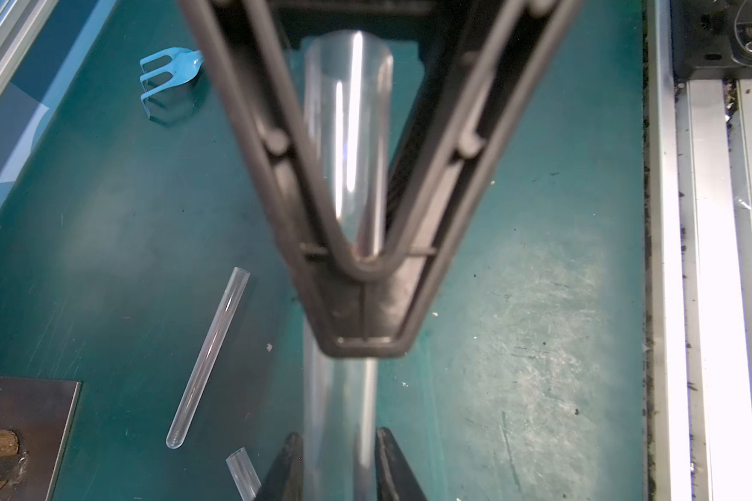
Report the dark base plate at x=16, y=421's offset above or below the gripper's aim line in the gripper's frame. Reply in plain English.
You'd move 5.9 in down.
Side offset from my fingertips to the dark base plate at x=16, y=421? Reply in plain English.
My estimate is 12.0 in to the left.
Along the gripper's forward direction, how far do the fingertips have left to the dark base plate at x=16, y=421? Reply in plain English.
That'd be 4.8 in.
